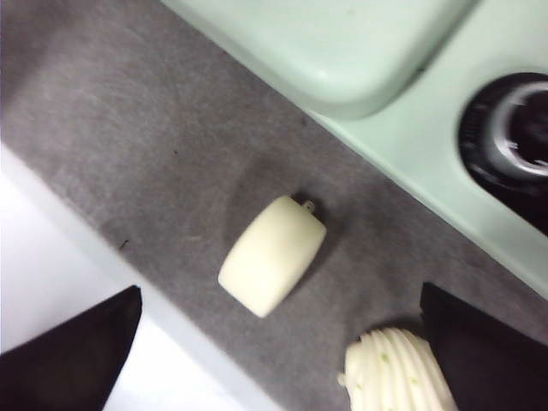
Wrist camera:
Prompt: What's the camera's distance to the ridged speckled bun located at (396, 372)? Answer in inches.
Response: 7.5 in

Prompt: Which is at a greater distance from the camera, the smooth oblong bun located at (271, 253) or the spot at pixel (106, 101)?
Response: the spot at pixel (106, 101)

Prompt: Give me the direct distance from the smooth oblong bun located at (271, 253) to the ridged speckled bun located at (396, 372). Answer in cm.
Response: 8.3 cm

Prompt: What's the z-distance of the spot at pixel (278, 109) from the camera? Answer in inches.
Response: 9.3 in

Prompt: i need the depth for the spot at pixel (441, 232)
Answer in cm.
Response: 21.3 cm

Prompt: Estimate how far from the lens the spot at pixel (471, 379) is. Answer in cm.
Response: 9.5 cm

